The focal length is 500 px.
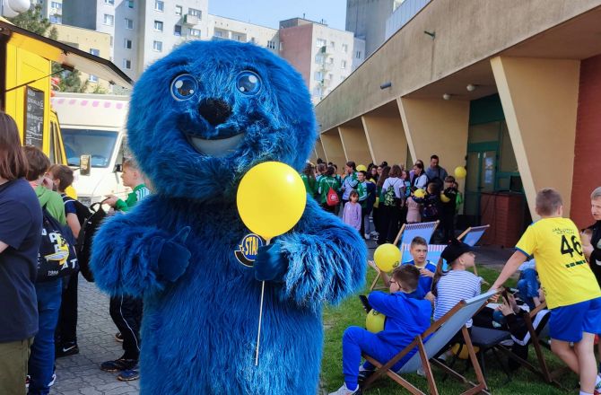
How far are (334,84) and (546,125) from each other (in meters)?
64.2

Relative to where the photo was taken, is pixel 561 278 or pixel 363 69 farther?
pixel 363 69

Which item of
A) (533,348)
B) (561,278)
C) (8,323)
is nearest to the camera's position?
(8,323)

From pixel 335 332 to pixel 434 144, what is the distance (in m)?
9.05

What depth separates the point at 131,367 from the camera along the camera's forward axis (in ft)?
13.8

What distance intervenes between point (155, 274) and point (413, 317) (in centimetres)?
233

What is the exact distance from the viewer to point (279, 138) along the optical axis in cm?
212

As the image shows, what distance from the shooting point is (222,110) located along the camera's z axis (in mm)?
2020

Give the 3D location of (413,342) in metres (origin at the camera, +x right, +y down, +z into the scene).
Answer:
(0.85, 1.08, 3.70)

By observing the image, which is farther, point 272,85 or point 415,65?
point 415,65

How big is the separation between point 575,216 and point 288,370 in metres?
8.26

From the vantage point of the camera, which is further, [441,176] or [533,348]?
[441,176]

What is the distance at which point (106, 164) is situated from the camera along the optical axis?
954cm

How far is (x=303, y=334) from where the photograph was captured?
88.4 inches

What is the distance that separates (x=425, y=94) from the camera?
1266 centimetres

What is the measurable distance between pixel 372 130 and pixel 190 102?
656 inches

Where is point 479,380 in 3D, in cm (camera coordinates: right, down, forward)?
(136, 139, 378)

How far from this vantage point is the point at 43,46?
6227mm

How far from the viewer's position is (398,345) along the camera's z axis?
383 cm

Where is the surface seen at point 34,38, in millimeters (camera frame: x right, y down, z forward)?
(-3156, -1889, 5891)

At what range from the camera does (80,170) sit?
26.9 feet

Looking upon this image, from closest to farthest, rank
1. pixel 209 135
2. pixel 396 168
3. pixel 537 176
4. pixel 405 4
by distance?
pixel 209 135, pixel 537 176, pixel 396 168, pixel 405 4

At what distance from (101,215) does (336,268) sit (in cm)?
263
